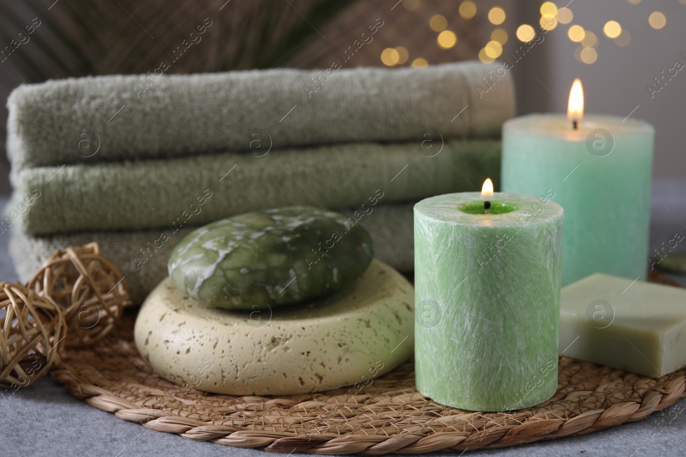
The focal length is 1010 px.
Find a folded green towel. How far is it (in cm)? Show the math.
Position in the image: (250, 109)
Edge pixels: (10, 123), (511, 96)
Size in the image = sqrt((511 - 10)^2 + (123 - 96)^2) = 502 px
Actual size ≈ 27.3 cm
Depth = focal length * actual size / size in the image = 1010 * 27.3 / 502 = 54.9 cm
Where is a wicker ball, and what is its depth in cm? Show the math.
Position in the image: (84, 292)
Edge pixels: (59, 251), (107, 333)
Size in the image = sqrt((107 - 59)^2 + (333 - 251)^2) = 95 px
Actual size ≈ 4.8 cm
Depth = focal length * actual size / size in the image = 1010 * 4.8 / 95 = 51.0 cm
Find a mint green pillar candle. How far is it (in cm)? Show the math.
Position in the image: (486, 299)
Edge pixels: (486, 198), (486, 410)
Size in the image = 410 - 198 = 212 px
Actual size ≈ 9.1 cm
Depth = focal length * actual size / size in the image = 1010 * 9.1 / 212 = 43.4 cm
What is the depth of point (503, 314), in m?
0.427
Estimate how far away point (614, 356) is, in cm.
47.0
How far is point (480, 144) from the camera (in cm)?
59.3
